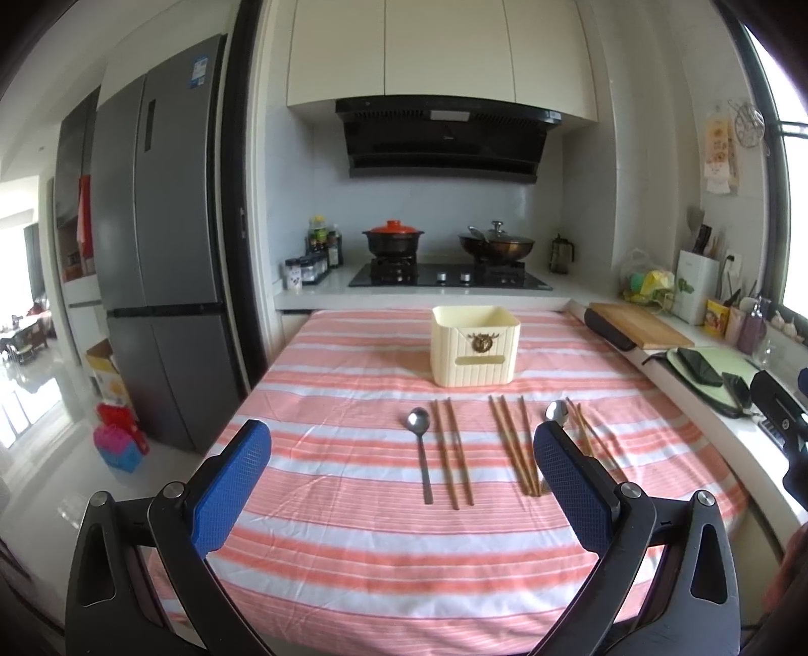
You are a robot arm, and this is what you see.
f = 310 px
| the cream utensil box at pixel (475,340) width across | 6.5 in |
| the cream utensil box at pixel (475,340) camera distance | 21.8 in |
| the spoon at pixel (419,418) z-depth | 19.7 in |
